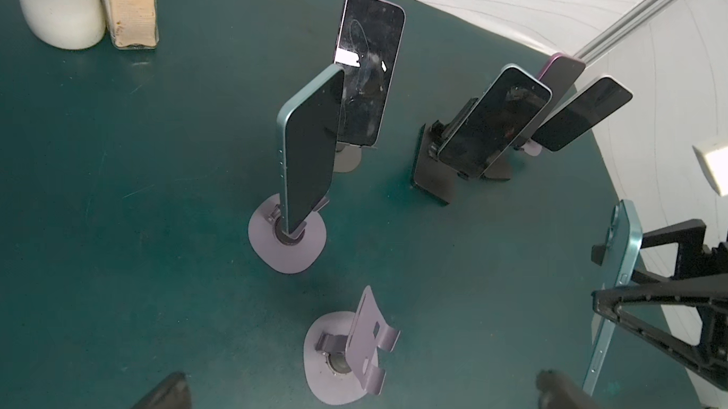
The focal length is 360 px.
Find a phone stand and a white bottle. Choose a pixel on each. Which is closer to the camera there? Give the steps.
Phone stand: pixel (360, 329), depth ≈ 28.9 cm
White bottle: pixel (59, 0), depth ≈ 32.1 cm
Compare the depths: 28.9 < 32.1
Answer: phone stand
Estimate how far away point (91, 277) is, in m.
0.304
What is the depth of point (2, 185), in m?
0.300
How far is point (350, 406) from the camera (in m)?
0.360
